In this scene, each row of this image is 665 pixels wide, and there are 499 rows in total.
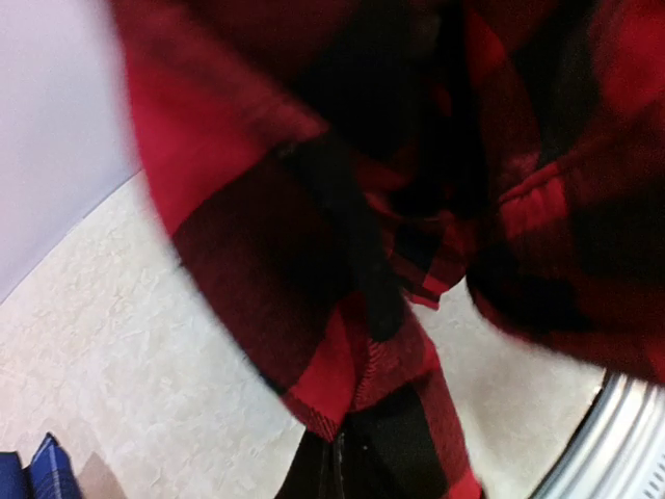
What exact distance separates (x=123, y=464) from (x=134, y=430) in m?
0.043

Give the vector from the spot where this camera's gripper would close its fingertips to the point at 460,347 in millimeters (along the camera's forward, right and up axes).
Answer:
(229, 128, -49)

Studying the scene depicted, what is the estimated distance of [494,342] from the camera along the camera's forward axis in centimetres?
31.8

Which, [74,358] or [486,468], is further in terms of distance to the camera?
[74,358]

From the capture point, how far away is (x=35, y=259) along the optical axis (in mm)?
487

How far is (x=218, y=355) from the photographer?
0.354m

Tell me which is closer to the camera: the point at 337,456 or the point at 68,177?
the point at 337,456

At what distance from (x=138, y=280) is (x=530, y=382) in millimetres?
477

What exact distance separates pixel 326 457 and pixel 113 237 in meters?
0.527

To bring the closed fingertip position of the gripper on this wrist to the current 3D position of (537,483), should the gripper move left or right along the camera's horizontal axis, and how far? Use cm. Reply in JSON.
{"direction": "right", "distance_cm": 18.9}

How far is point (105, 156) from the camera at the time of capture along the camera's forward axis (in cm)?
51.2

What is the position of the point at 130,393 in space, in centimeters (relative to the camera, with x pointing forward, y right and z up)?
(33.8, -22.9, -17.2)

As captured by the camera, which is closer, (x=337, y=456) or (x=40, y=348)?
(x=337, y=456)

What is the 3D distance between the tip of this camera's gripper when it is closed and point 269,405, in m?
0.255

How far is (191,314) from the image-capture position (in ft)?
1.265

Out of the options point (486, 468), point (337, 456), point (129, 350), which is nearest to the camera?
point (337, 456)

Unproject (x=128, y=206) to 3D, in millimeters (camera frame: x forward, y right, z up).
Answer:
(508, -326, 61)

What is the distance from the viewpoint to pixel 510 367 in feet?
0.986

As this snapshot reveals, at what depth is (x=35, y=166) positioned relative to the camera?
1.387 ft

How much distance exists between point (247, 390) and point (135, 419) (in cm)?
14.2

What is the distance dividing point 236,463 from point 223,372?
9.6 cm

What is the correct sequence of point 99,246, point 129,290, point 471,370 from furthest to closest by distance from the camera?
1. point 99,246
2. point 129,290
3. point 471,370

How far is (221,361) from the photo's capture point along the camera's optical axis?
34.9 centimetres

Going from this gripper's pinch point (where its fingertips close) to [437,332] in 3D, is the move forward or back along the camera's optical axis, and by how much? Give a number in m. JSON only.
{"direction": "forward", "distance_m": 0.242}

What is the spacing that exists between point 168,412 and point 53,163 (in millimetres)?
433

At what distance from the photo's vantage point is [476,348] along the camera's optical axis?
0.318m

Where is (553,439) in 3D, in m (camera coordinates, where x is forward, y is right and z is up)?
(0.253, 0.210, -0.184)
